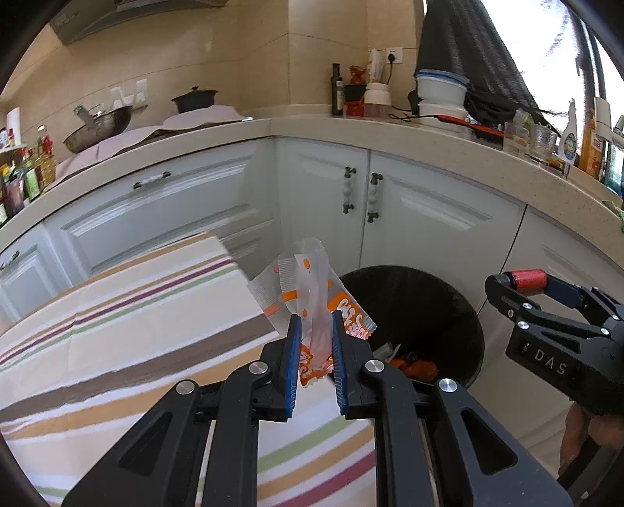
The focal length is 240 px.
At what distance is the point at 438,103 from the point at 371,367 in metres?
0.834

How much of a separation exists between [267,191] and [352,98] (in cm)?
54.5

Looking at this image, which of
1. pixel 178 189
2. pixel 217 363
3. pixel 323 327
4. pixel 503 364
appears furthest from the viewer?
pixel 178 189

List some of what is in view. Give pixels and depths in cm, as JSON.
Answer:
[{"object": "striped table", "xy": [116, 332], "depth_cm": 21.8}, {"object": "crinkled white-and-orange wrapper", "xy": [312, 308], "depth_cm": 12.2}]

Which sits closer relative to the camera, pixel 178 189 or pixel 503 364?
pixel 503 364

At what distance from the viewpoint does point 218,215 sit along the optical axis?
0.740 m

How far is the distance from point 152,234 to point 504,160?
862mm

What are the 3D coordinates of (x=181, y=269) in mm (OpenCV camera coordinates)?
(-204, 11, 323)

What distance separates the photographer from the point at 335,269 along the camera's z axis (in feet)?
2.484

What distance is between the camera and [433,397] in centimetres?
6.0

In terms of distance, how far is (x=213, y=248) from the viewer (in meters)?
0.370

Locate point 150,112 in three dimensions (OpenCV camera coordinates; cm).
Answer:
(-78.7, -71.3, 76.8)

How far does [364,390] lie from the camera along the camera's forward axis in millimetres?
68

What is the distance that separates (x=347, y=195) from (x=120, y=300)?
513 millimetres

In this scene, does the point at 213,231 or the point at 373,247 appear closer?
the point at 373,247

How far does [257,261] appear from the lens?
93.9 centimetres

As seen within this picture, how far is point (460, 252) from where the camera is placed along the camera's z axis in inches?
15.90

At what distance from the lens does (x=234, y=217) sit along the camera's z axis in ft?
2.572
